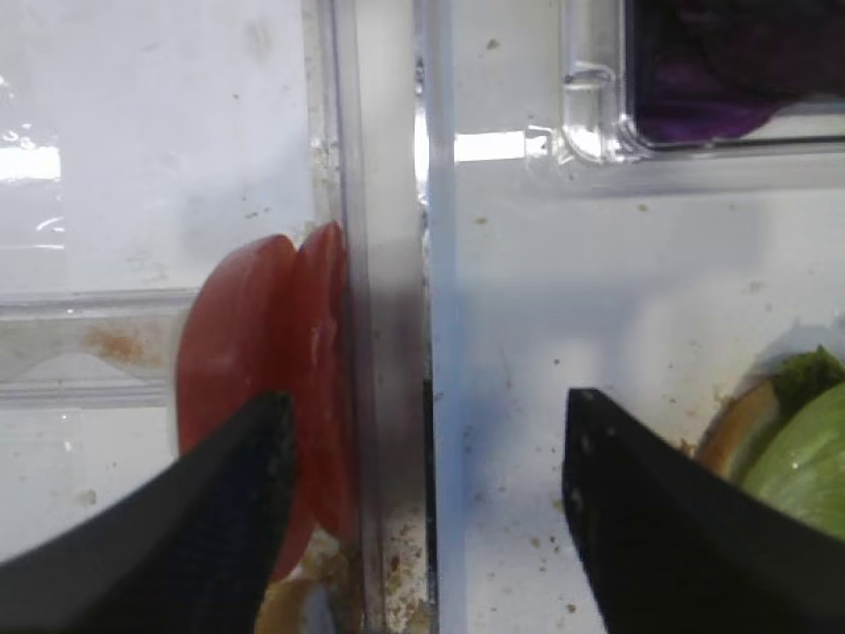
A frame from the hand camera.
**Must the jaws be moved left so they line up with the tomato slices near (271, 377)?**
Yes.

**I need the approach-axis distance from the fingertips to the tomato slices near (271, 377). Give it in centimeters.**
2.3cm.

